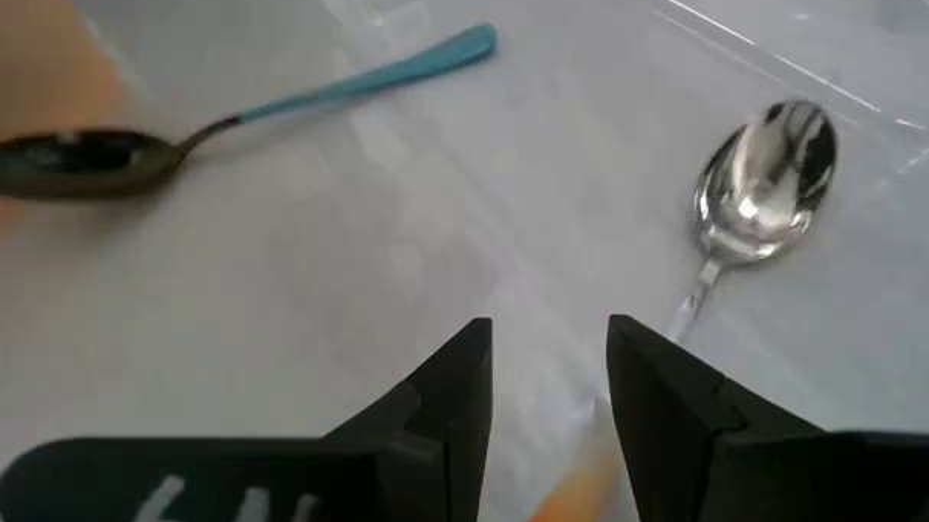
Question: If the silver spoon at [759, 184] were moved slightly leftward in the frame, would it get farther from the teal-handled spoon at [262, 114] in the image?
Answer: no

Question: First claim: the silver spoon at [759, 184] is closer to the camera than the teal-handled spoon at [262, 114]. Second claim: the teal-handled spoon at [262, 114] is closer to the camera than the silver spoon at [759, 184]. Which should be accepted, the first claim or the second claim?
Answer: the first claim

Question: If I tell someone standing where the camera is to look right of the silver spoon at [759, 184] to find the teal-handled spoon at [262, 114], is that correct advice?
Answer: no

